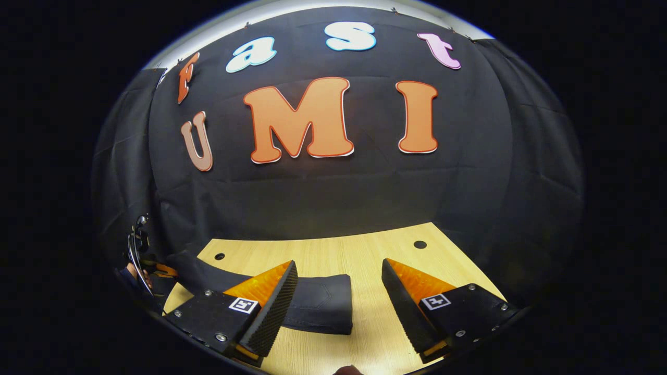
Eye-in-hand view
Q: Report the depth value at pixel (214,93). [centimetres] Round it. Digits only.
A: 42
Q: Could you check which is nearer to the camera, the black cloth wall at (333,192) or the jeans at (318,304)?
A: jeans
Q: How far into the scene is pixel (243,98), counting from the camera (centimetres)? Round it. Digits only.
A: 44
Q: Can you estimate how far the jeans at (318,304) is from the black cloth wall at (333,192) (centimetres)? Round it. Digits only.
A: 42
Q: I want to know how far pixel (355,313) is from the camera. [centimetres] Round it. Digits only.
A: 33
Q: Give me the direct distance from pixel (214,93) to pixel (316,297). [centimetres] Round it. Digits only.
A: 87
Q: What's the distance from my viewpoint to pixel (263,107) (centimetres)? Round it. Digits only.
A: 45
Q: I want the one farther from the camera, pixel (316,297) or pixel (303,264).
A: pixel (303,264)
